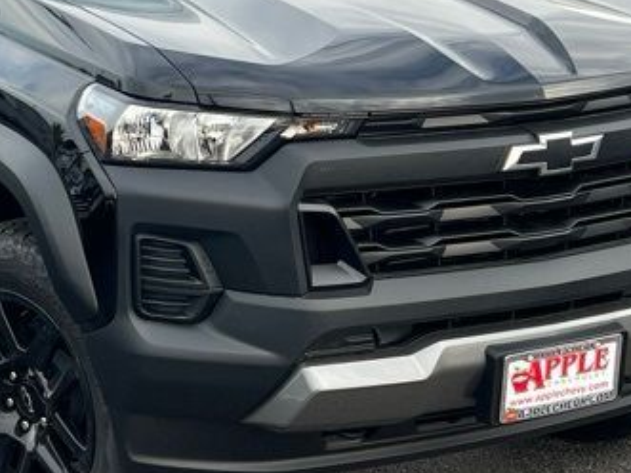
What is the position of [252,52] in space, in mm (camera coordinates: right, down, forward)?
(-126, -369, 3103)

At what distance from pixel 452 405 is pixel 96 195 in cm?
80

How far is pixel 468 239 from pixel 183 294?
569 millimetres

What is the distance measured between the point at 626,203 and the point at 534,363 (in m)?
0.43

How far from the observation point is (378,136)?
297cm

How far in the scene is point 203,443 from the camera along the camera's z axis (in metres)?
3.01

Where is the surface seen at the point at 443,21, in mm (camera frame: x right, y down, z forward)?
(274, -461, 3341)

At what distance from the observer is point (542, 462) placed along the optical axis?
4046 mm

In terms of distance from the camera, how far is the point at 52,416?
129 inches

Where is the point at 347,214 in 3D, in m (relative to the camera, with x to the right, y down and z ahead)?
(0.06, -0.04, 2.95)

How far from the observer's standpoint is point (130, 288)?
295 cm

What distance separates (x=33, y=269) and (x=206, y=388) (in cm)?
50

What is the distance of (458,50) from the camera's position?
316 centimetres

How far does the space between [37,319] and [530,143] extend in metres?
1.10

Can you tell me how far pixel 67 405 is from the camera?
10.7ft

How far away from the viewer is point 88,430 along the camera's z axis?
10.3ft

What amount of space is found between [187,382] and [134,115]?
523 mm

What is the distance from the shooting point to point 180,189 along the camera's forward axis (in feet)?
9.56
